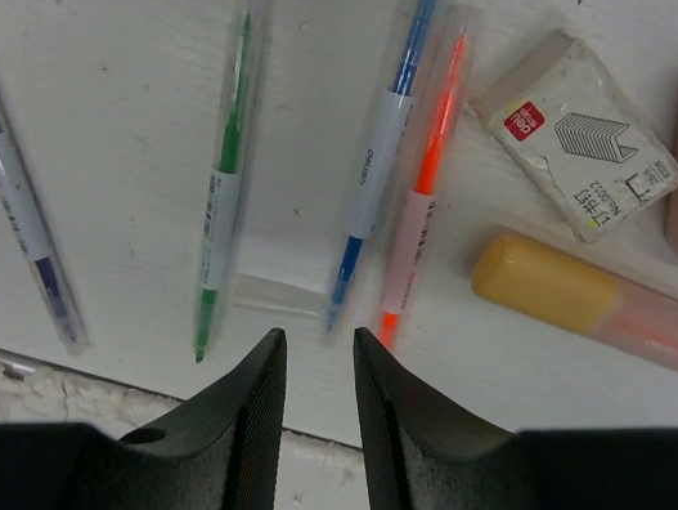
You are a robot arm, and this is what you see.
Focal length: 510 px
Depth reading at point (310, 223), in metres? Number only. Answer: 0.176
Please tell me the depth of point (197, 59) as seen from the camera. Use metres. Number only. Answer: 0.149
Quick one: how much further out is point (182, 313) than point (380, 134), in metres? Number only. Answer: 0.054
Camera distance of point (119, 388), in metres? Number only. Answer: 0.230
